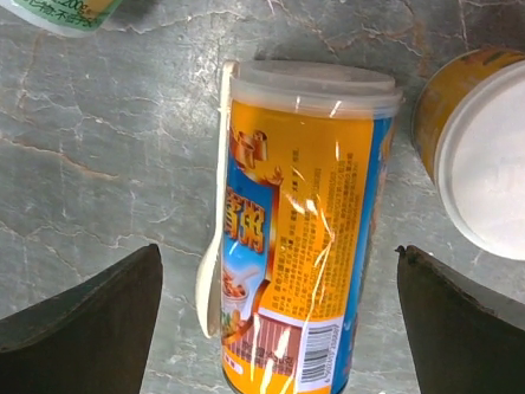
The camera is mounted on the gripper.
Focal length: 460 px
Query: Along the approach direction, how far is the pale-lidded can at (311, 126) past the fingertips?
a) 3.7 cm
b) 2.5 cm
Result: a
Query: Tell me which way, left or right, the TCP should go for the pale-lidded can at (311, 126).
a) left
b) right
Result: b
